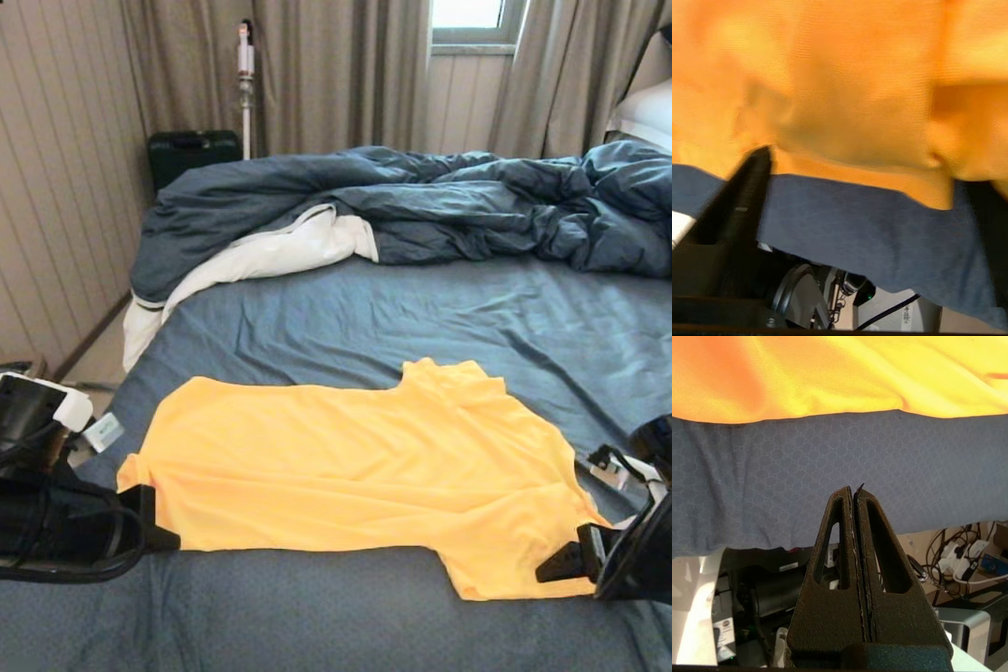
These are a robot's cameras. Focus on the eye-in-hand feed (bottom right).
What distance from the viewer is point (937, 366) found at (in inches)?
8.38

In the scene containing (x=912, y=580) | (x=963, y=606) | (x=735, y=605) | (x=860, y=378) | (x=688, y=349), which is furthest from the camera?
(x=735, y=605)

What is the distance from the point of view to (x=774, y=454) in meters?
0.179

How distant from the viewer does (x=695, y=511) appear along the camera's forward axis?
0.170 m

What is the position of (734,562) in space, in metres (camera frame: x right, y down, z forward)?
(-0.199, 0.111, 0.566)

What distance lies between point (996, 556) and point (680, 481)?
1.515 metres

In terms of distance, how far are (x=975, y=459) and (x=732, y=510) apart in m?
0.232

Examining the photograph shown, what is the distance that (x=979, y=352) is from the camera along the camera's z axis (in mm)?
222

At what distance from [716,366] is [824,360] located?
0.192ft

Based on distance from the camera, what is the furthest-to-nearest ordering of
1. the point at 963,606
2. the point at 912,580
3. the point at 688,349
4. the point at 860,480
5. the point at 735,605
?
the point at 735,605 > the point at 963,606 > the point at 860,480 > the point at 688,349 > the point at 912,580

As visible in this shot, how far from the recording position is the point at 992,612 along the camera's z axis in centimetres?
47.6

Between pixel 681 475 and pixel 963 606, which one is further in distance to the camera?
pixel 963 606

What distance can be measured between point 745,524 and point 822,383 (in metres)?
0.100

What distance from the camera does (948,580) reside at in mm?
1290

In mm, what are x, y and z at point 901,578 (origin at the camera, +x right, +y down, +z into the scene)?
(18, 22, 91)

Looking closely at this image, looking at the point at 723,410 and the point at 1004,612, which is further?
the point at 1004,612

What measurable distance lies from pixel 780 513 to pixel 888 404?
10.1 cm

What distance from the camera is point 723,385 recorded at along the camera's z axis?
134 millimetres

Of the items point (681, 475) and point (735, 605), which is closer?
point (681, 475)

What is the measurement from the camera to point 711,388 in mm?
131

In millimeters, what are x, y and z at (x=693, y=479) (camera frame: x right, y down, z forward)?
(-77, -13, 157)

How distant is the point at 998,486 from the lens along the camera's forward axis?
34.6 cm

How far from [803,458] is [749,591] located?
0.496m
